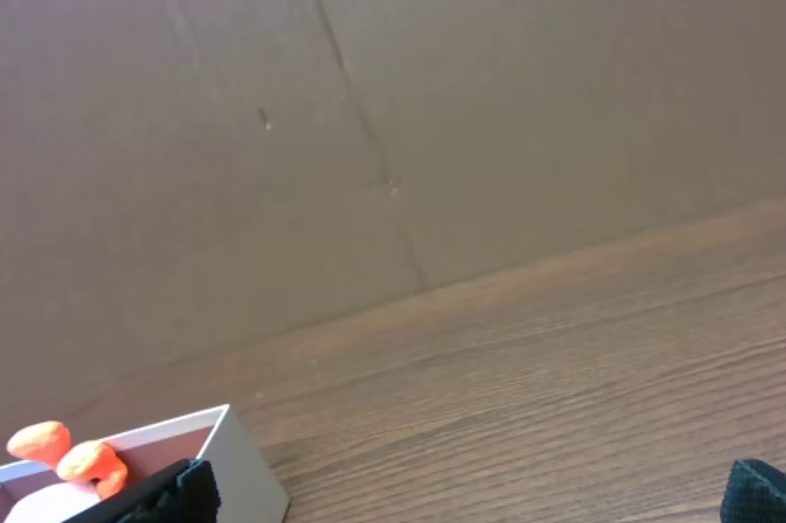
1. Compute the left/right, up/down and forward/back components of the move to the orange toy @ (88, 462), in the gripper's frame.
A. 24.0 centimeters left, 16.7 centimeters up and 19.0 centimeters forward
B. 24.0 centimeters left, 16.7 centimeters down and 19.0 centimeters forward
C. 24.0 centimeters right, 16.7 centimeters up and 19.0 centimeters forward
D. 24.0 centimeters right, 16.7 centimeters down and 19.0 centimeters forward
B
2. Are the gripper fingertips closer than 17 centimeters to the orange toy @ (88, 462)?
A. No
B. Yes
A
